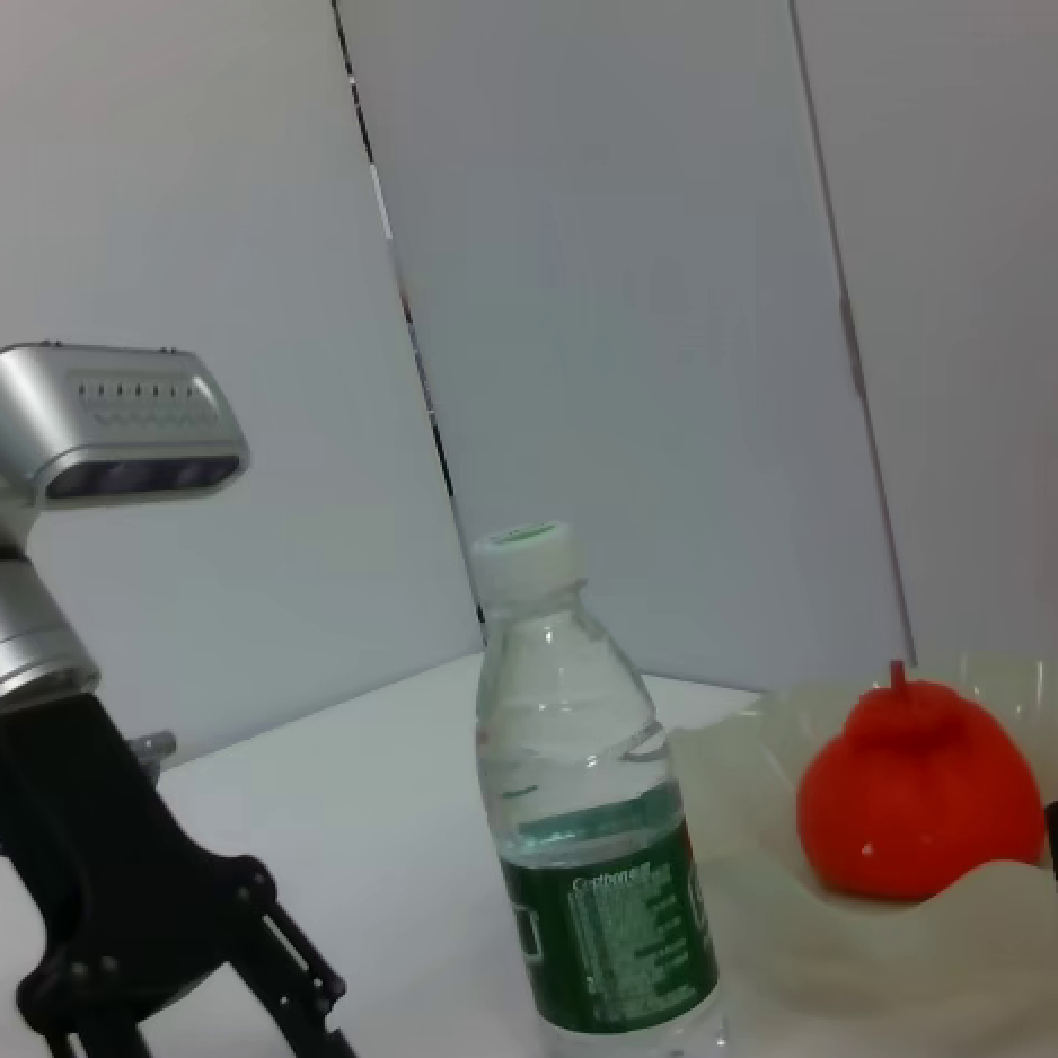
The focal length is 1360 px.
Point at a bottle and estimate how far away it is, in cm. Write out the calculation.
Position in the image: (578, 779)
Endpoints: (492, 835), (678, 789)
Size in the image = sqrt((678 - 492)^2 + (835 - 789)^2) = 192 px
Actual size ≈ 5.9 cm
Depth = focal length * actual size / size in the image = 1360 * 5.9 / 192 = 41.8 cm
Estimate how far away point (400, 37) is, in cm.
88.7
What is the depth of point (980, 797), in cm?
49.1
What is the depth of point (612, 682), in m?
0.41
